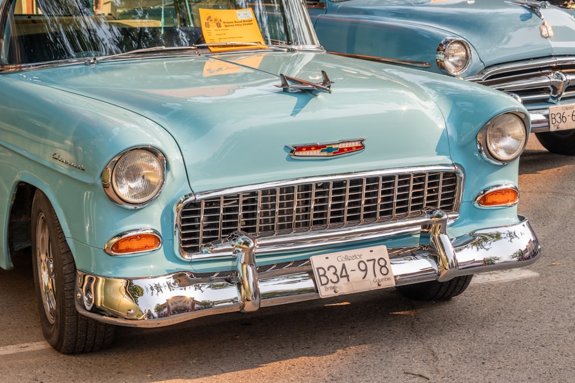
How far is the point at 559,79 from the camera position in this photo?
603 cm

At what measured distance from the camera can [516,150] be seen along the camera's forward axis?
3.42 metres

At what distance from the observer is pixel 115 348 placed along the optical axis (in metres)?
3.37

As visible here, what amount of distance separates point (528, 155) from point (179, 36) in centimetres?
429

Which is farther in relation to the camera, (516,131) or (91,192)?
(516,131)

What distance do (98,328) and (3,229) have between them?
0.70m

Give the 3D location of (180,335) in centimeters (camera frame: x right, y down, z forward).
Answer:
(-48, 64, 353)

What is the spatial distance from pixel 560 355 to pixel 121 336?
73.6 inches

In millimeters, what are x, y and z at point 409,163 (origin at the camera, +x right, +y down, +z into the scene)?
(488, -113, 3184)

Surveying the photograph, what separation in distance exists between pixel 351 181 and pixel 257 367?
0.83 metres

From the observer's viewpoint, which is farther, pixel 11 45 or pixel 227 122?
pixel 11 45

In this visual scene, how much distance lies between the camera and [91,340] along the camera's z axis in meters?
3.26

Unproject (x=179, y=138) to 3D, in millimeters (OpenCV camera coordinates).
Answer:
(-395, -194, 2906)

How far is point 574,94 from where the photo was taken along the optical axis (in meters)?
6.20

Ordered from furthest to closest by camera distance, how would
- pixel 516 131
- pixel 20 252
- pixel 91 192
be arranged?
pixel 20 252 > pixel 516 131 > pixel 91 192

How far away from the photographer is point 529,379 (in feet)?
9.97

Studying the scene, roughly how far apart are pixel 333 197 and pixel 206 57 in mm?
1233

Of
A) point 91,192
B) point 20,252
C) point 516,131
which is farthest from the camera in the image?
point 20,252

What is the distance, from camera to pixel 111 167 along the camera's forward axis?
274 cm

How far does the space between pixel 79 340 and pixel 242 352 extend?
673 millimetres

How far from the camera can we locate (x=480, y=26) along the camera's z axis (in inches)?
235

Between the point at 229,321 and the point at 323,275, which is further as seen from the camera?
the point at 229,321

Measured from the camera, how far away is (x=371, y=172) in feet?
10.2
